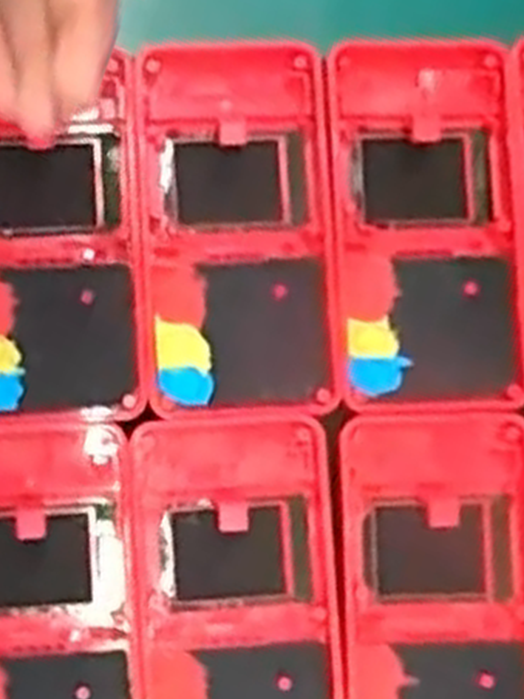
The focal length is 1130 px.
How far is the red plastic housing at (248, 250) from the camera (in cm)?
36.3
